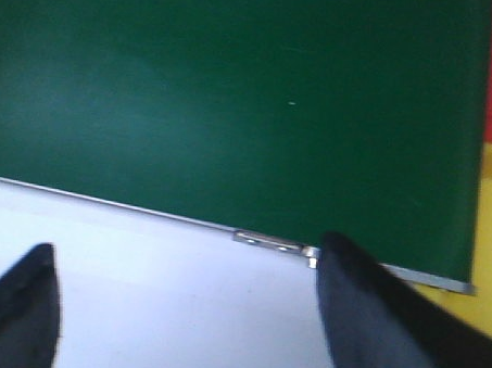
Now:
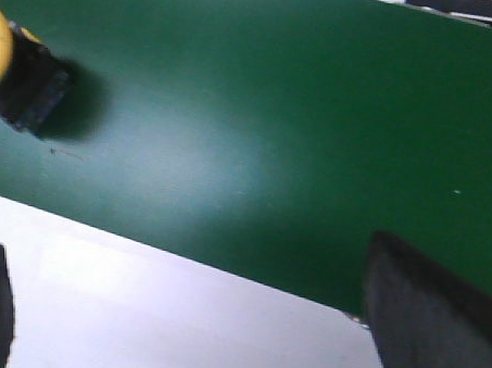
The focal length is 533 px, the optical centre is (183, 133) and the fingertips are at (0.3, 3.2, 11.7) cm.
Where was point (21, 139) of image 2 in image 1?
out of view
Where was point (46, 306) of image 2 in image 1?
out of view
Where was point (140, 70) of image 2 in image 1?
[2, 23]
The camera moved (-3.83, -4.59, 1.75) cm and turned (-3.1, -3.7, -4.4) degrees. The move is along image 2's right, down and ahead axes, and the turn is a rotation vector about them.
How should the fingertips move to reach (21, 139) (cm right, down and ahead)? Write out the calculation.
Match in image 1: out of view, so can't triangulate
Depth ≈ 26.6 cm
Right of the camera = (x − centre x) × depth ÷ focal length = (21 − 183) × 26.6 ÷ 533 = -8.1 cm
Down from the camera = (y − centre y) × depth ÷ focal length = (139 − 133) × 26.6 ÷ 533 = 0.3 cm
Offset = (right, down, depth) − fingertips = (-8.1, 0.3, 26.6) − (0.3, 3.2, 11.7) = (-8.4, -2.9, 14.9) cm
If I closed now, would that point be between the fingertips? no
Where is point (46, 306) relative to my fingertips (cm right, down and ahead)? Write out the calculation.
Match in image 1: out of view, so can't triangulate
Depth ≈ 32.5 cm
Right of the camera ≈ -8.3 cm
Down from the camera ≈ 10.4 cm
Offset = (right, down, depth) − fingertips = (-8.3, 10.4, 32.5) − (0.3, 3.2, 11.7) = (-8.6, 7.2, 20.8) cm
If I closed now, would that point be between the fingertips? no
